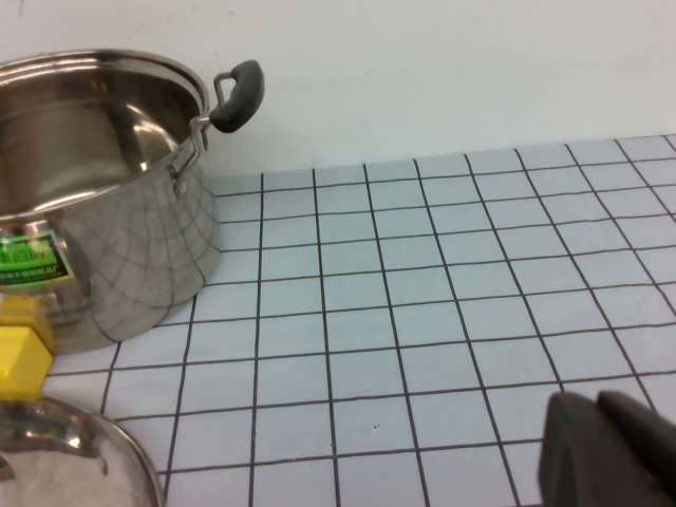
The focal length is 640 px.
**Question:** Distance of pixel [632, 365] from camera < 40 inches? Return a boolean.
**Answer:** true

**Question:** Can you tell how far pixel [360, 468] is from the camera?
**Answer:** ~14.3 inches

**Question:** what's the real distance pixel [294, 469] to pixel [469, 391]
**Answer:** ~4.7 inches

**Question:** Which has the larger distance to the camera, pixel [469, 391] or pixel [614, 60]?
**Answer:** pixel [614, 60]

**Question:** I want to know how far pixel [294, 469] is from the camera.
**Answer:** ~14.4 inches

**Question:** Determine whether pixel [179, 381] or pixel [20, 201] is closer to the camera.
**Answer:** pixel [179, 381]

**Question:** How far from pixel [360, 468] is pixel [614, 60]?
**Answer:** ~17.3 inches

